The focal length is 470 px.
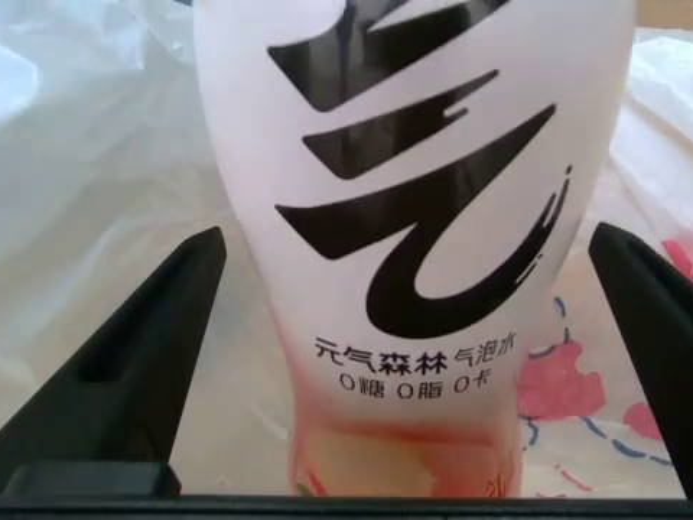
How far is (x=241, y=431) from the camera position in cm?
16.2

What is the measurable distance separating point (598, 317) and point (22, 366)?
0.25 m

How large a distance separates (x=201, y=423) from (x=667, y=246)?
172 mm

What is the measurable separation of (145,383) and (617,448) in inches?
6.37

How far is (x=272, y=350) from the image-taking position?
0.589 ft

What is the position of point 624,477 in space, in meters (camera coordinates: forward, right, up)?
(0.155, 0.096, -0.075)

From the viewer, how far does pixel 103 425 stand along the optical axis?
6.9 cm

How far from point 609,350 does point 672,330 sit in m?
0.11

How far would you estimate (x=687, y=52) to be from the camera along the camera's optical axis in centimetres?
14.0

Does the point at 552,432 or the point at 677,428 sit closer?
the point at 677,428

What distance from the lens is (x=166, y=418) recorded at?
0.288 feet

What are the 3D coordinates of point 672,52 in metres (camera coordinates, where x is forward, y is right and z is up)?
(0.140, 0.103, 0.066)

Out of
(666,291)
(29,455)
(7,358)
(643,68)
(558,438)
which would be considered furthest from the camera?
(7,358)

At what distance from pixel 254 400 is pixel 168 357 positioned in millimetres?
86

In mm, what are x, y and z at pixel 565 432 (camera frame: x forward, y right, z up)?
(168, 81, -64)

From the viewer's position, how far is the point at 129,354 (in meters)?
0.09

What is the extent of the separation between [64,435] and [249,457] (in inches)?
3.98

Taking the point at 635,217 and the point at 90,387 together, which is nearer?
the point at 90,387

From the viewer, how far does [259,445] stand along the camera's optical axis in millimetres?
162

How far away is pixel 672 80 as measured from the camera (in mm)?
139

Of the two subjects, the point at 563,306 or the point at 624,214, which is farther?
the point at 563,306

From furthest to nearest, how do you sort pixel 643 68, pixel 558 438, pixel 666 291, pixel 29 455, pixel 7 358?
pixel 7 358 → pixel 558 438 → pixel 643 68 → pixel 666 291 → pixel 29 455

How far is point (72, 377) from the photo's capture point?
7.7cm
